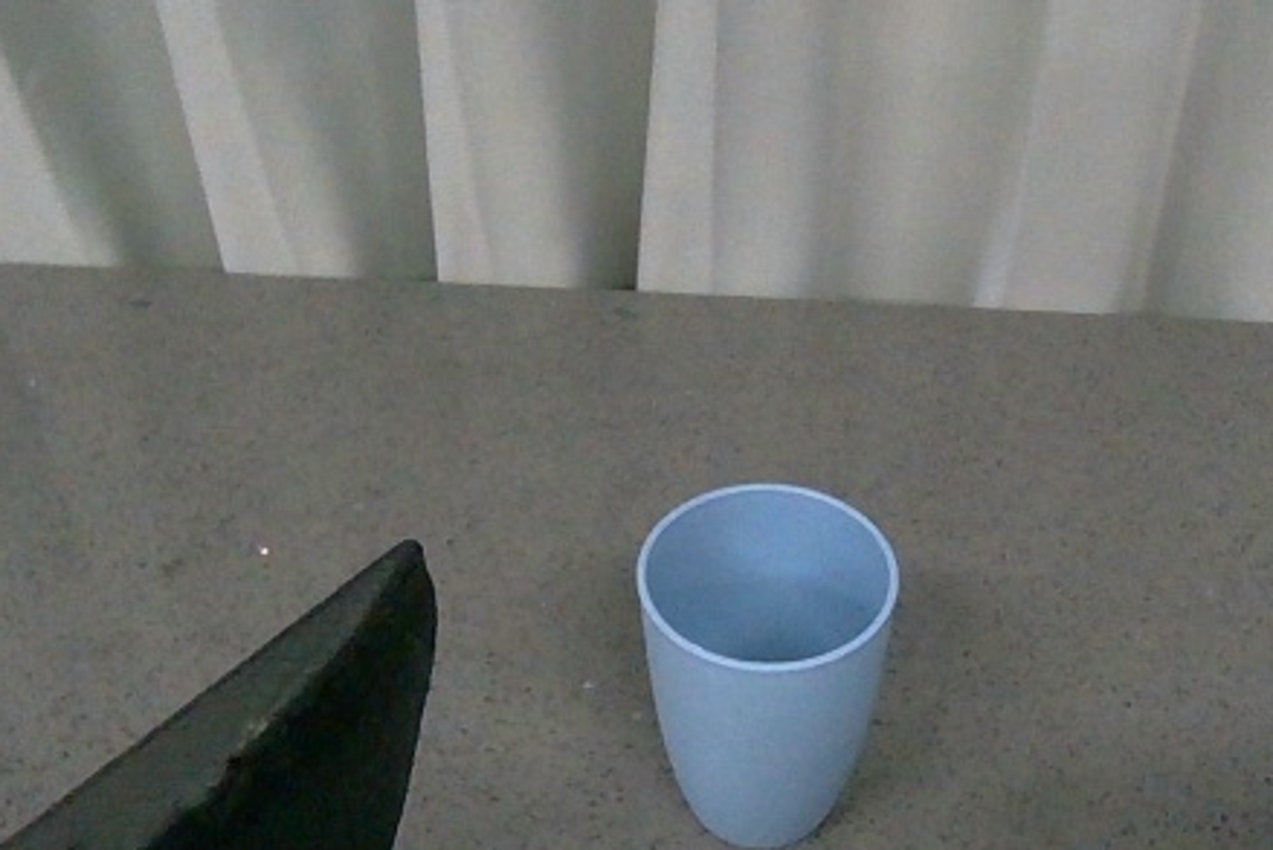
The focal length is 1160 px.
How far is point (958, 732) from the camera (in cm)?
41.8
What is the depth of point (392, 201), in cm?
70.7
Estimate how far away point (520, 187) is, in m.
0.66
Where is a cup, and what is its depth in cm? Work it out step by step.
Location: (769, 584)
Opposite edges: (768, 485), (768, 845)
Apparent size = 845 − 485 = 360 px
Actual size ≈ 11.4 cm
Depth = focal length × actual size / apparent size = 1160 × 11.4 / 360 = 36.7 cm
